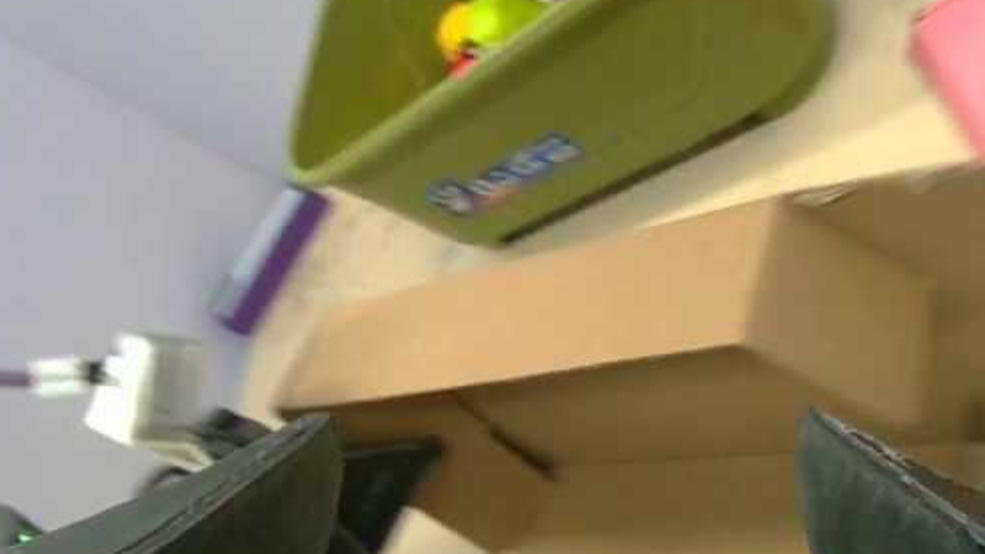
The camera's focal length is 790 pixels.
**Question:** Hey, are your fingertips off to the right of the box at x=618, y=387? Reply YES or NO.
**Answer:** NO

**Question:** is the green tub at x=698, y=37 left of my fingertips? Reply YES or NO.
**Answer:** NO

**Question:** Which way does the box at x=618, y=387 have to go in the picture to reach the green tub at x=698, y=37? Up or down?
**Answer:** up

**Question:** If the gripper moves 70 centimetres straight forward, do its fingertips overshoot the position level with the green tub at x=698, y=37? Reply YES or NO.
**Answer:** YES

